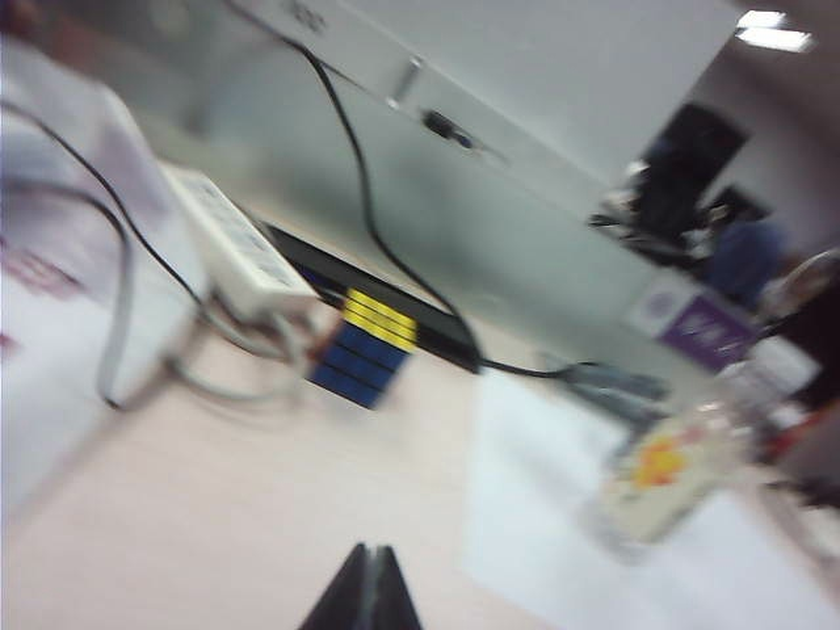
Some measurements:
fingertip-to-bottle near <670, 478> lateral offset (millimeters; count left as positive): -189
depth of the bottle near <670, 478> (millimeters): 456
